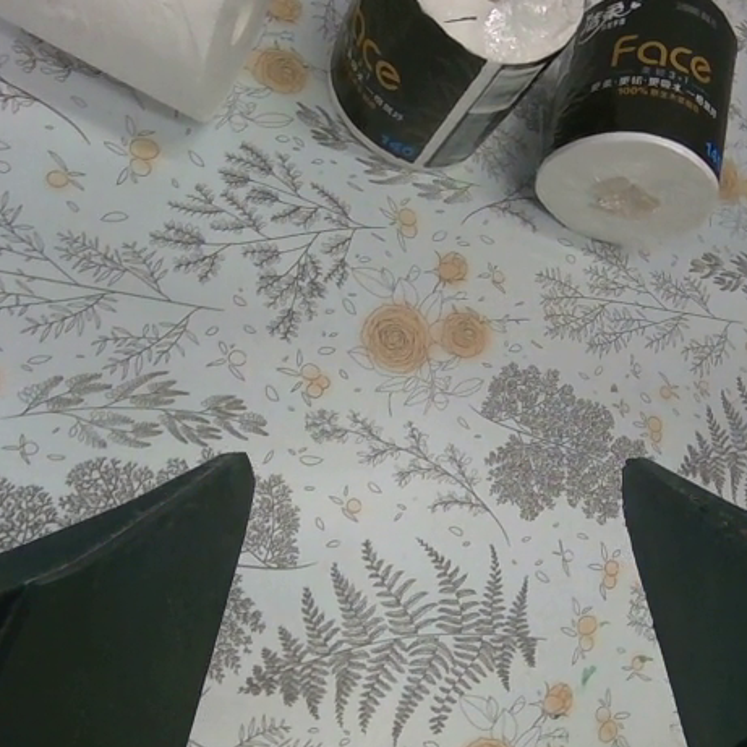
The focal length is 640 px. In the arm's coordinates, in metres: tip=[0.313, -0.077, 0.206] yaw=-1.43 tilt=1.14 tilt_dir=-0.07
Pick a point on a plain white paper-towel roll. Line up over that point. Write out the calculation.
Plain white paper-towel roll: pixel (179, 49)
Spot straight below the gripper: (284, 504)
Error right in the picture: about -0.068 m
Error up in the picture: about 0.173 m
Picture right, in the arm's axes = (cos(yaw), sin(yaw)) = (cos(-1.43), sin(-1.43)) = (0.140, -0.990)
Picture up, in the arm's axes = (-sin(yaw), cos(yaw)) = (0.990, 0.140)
Move = error right * picture right + error up * picture up = -0.068 * (0.140, -0.990) + 0.173 * (0.990, 0.140) = (0.162, 0.092) m
New position = tip + move = (0.313, -0.077) + (0.162, 0.092) = (0.475, 0.015) m
Distance to move = sqrt(0.162^2 + 0.092^2) = 0.186 m
Lined up before the move (within 0.02 m)? 0.186 >= 0.02, so no
